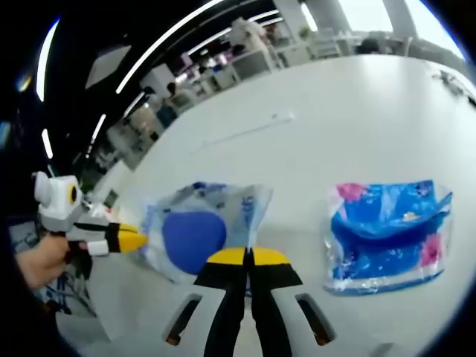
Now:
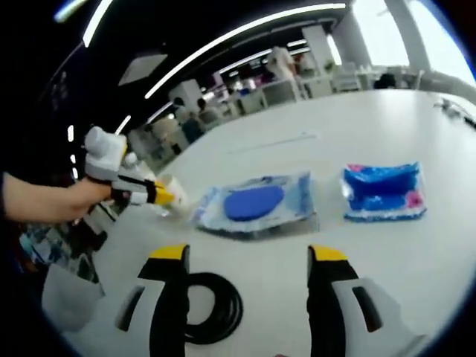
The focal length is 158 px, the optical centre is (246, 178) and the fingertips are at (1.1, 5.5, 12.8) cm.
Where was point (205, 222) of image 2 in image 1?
[152, 260]
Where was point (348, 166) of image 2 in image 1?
[339, 192]
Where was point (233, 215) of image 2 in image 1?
[174, 257]
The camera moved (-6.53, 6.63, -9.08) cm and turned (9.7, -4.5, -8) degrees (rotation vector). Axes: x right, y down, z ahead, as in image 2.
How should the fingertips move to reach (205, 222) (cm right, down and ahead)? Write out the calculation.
In image 1: (152, 260)
Lens distortion: too large to triangulate
Depth ≈ 25.8 cm
Right of the camera ≈ -7.0 cm
Down from the camera ≈ 7.5 cm
Offset = (right, down, depth) - fingertips = (-7.0, 7.5, 25.8) - (1.1, 5.5, 12.8) = (-8.1, 2.0, 13.0) cm
If I closed now, would that point be between the fingertips? no
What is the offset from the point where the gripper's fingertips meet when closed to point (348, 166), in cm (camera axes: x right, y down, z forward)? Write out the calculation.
In image 1: (339, 192)
Lens distortion: significant, but it mostly cancels in the depth
With the camera's turn undone = (339, 192) rotated by (-9.7, 4.5, 8) degrees = (355, 236)
Parallax in y = 236 - 166 = 70 px
Pixels from centre = 236 - 178 = 58 px
Depth = (focal length × move down - pixels from centre × move ahead) / parallax = (158 × 6.63 - 58 × (-9.08)) / 70 = (1047.54 - (-526.64)) / 70 = 1574.18 / 70 = 22.5 cm
Right of the camera ≈ 17.0 cm
Down from the camera ≈ -1.9 cm
Offset = (right, down, depth) - fingertips = (17.0, -1.9, 22.5) - (1.1, 5.5, 12.8) = (15.9, -7.4, 9.7) cm
If I closed now, would that point be between the fingertips? no
